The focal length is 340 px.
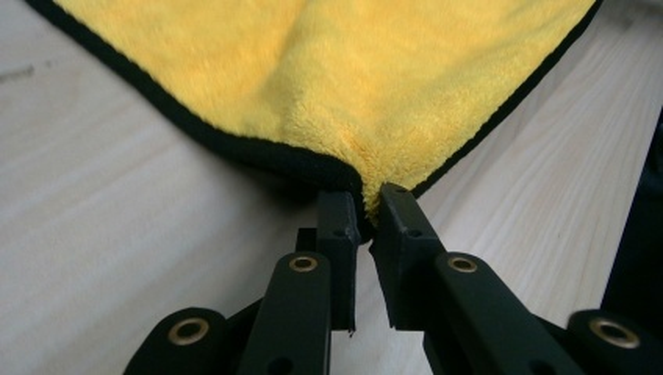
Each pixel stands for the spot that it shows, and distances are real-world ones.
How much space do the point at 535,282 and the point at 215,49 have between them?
0.655ft

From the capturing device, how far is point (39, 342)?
0.10 metres

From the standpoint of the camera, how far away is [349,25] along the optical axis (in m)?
0.21

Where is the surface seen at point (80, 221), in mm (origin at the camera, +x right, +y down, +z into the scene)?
(-94, 13, 126)

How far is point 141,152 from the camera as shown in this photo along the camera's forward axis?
0.15m

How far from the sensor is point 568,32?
234 millimetres

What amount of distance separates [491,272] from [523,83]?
177 millimetres

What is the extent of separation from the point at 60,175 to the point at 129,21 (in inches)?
3.99

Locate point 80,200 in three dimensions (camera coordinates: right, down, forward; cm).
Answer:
(-9.6, 0.5, 13.0)

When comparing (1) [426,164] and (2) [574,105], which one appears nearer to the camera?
(1) [426,164]

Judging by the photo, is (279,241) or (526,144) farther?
(526,144)

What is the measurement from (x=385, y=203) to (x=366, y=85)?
110 mm

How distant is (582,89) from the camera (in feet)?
0.80

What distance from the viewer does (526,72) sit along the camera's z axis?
8.08 inches

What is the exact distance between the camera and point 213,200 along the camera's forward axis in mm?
141

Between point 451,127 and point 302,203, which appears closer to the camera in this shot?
point 302,203

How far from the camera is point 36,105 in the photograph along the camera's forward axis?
0.15 metres
